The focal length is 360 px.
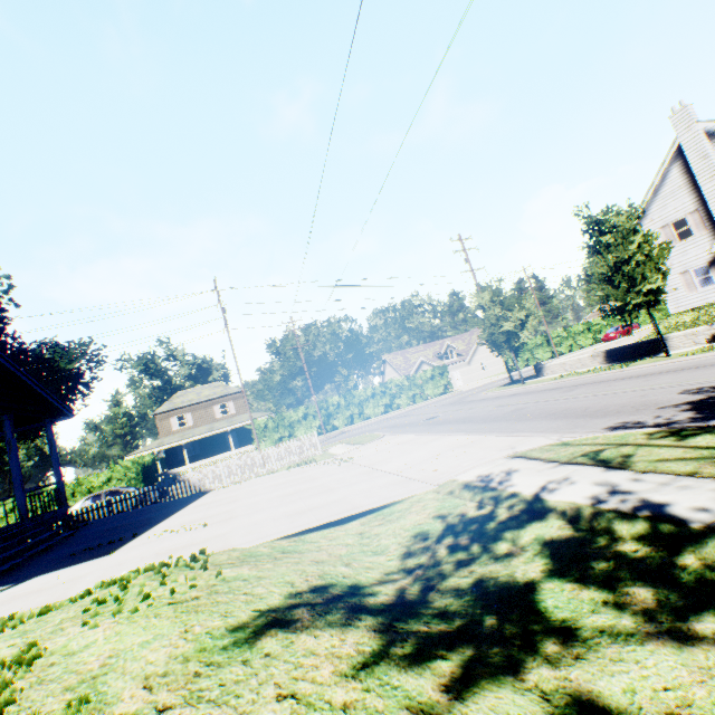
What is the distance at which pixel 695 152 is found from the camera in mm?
22281

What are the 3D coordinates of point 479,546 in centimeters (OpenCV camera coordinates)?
(151, 234, 441)

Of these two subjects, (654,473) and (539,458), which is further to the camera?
(539,458)

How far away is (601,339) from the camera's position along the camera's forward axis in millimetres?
44531

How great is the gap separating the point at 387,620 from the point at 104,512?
18.2 metres

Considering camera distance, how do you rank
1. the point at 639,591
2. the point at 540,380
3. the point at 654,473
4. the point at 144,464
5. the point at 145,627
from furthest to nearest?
the point at 144,464 → the point at 540,380 → the point at 654,473 → the point at 145,627 → the point at 639,591

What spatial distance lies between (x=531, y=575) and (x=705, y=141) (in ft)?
102

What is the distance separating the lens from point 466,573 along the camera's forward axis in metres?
3.92

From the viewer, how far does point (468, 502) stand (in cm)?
600

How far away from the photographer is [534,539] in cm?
420

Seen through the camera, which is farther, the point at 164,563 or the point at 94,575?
the point at 94,575

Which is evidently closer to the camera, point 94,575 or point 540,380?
point 94,575

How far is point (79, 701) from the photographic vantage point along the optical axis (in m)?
2.32

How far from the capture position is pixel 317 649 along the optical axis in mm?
2668

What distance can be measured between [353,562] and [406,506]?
2.33 m

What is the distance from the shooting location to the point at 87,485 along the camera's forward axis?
28844mm

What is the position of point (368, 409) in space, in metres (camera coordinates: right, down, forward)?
(1.11, 5.44, 37.41)

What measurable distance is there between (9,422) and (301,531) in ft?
36.3

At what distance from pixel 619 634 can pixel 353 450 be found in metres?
14.6

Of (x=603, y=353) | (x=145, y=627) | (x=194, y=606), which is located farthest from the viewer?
(x=603, y=353)

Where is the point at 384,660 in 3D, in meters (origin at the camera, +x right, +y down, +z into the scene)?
(0.19, 2.14, 2.52)

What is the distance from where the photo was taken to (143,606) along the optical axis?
3.73 meters

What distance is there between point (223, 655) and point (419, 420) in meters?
19.5
